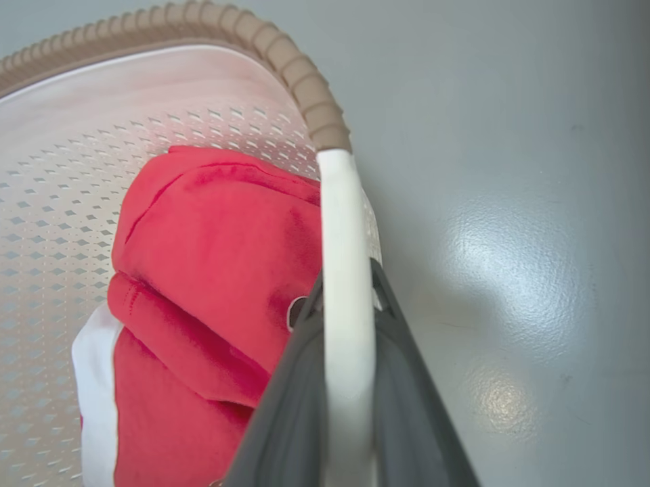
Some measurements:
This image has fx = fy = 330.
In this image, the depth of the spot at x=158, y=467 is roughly 17 centimetres.
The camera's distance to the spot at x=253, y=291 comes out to 15 centimetres.
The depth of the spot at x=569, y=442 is 18 centimetres.
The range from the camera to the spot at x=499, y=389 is 19 centimetres.
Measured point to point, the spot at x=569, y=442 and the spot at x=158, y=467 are 22 centimetres apart.
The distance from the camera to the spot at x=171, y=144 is 19 centimetres.
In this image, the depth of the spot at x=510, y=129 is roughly 19 centimetres.
